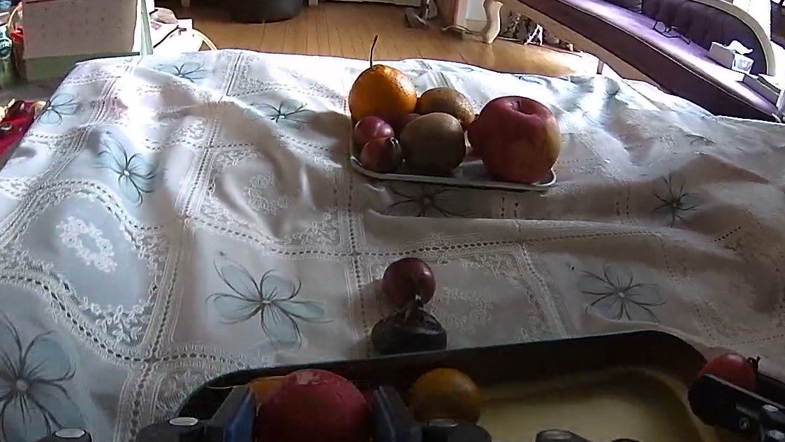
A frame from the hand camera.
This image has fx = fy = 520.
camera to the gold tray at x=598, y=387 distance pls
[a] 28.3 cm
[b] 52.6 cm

[a]

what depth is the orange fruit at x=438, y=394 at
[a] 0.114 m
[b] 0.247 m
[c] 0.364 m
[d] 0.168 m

[b]

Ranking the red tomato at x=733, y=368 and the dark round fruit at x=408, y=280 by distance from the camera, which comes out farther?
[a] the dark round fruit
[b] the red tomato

[a]

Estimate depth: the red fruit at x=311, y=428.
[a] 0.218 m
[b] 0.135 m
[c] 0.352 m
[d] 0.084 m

[b]

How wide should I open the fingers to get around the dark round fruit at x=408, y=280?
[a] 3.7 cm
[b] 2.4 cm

[a]

